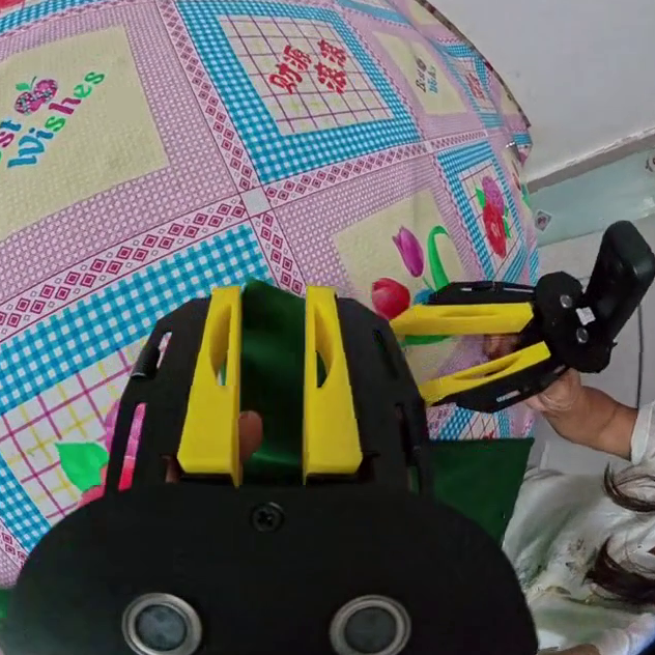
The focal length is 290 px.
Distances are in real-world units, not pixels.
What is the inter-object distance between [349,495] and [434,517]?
1.9cm

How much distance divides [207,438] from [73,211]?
13.9cm

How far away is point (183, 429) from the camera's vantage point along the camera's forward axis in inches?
2.62

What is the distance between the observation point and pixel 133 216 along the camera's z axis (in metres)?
0.125

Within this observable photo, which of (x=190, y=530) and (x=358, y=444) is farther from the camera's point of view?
(x=358, y=444)

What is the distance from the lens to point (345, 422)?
0.250 feet

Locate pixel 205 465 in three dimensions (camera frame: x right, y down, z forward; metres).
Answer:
(-0.028, 0.034, 0.062)

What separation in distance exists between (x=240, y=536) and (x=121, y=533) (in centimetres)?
2.4

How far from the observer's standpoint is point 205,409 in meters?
0.072

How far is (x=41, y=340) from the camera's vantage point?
0.327 ft

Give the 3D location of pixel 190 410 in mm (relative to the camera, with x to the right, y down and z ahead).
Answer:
(-35, 23, 70)

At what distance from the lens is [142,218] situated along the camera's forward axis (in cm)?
12.8

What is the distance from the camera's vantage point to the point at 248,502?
0.051m

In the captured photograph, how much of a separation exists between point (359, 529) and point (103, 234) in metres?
0.163

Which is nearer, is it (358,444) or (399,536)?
(399,536)

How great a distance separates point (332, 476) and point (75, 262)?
150 millimetres

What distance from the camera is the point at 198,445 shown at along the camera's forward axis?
0.065 m

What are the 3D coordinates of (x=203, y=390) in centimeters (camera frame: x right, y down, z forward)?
(-3.4, 1.8, 7.6)

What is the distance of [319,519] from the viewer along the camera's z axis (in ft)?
0.167

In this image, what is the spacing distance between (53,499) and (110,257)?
139 millimetres
